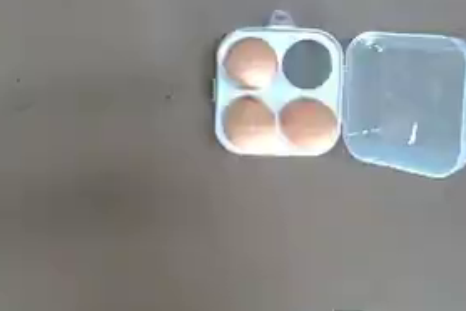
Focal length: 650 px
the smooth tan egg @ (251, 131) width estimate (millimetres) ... 41
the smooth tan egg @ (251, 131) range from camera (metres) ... 0.52
